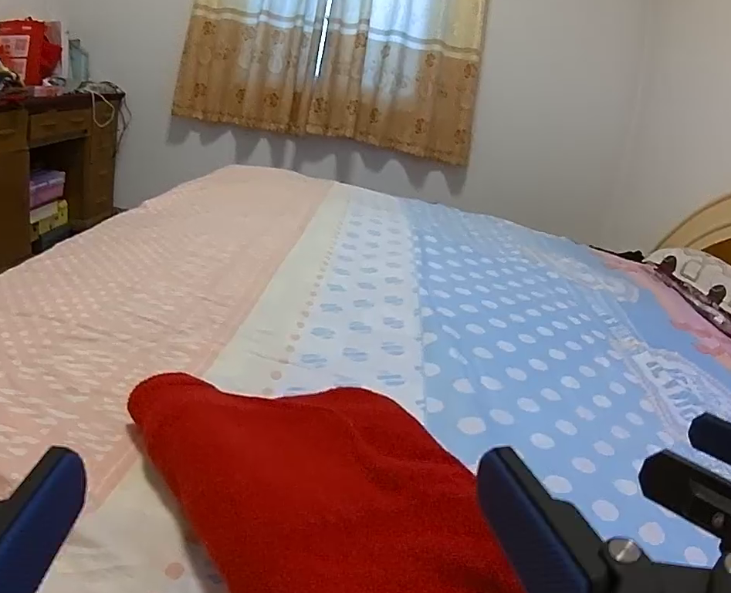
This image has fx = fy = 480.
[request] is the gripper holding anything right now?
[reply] doesn't look like it, the jaws are open
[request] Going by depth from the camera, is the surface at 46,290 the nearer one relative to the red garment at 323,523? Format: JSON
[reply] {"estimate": false}
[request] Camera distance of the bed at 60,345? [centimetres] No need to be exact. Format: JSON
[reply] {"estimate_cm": 37}
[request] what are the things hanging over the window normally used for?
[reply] blocking light and giving privacy
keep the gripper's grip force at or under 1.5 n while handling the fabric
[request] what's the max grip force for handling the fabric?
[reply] 1.5 n
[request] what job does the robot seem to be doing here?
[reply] probably picking up or folding the red cloth
